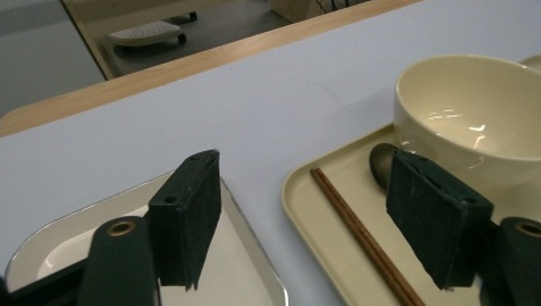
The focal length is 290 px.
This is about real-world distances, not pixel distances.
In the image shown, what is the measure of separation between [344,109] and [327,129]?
3.7 cm

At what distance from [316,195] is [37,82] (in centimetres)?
135.0

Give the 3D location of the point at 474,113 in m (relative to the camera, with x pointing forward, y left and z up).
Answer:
(0.256, -0.185, 0.036)

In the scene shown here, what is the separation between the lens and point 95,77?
1235 mm

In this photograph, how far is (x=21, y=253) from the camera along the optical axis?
7.72 inches

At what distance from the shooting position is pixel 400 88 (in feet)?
0.73

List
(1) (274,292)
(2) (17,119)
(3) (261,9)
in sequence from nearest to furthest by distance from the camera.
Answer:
(1) (274,292) → (2) (17,119) → (3) (261,9)

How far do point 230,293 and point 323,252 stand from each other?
0.07m

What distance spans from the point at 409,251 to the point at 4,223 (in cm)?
31.3

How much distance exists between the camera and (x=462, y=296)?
171 mm

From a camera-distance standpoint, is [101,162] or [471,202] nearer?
[471,202]

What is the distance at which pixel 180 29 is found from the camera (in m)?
1.71

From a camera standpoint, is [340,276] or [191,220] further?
[340,276]

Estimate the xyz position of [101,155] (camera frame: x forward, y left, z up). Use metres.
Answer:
(0.282, 0.166, -0.003)

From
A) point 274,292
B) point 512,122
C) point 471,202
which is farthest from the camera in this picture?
point 512,122

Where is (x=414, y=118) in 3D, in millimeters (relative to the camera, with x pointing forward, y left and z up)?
(188, -95, 23)

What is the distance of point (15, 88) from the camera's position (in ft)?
3.63

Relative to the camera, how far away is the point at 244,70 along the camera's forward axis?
371mm

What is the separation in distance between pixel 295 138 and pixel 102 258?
9.11 inches

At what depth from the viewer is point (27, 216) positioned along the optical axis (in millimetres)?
238

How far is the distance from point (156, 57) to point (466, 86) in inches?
66.21

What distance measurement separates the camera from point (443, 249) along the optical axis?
7.2 centimetres

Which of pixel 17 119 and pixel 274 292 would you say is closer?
pixel 274 292
